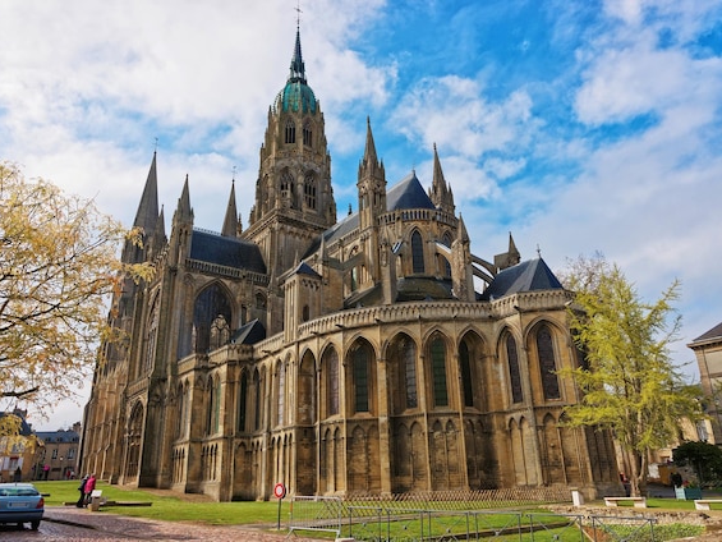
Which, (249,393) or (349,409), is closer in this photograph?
(349,409)

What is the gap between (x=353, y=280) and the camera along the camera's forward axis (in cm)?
4215

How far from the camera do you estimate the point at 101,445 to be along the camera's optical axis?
54.7 meters

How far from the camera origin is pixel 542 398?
85.7 feet

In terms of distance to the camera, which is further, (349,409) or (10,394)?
(349,409)

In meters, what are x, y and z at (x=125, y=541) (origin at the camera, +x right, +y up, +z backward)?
(-4.87, -5.61, -11.78)

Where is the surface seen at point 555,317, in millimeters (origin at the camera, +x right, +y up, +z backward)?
(9418, -2259, -26980)

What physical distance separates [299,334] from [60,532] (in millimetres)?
18603

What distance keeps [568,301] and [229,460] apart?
22.0 m

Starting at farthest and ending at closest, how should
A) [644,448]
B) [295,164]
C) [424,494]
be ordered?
[295,164] > [424,494] > [644,448]

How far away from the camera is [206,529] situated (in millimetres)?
14713

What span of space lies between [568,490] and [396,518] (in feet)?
37.6

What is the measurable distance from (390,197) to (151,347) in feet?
78.9

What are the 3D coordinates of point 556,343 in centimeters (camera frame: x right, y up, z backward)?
(946, -349, -2692)

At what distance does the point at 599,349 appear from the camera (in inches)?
913

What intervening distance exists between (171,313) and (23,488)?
31335mm

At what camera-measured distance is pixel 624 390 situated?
76.8 feet

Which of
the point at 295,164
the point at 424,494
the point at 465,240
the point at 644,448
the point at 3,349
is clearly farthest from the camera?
the point at 295,164

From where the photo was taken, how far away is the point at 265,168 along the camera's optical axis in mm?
60353

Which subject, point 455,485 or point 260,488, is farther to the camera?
point 260,488

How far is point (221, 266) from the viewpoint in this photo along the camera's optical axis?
4962 centimetres

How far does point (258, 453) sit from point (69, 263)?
1008 inches

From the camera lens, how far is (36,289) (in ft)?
34.4
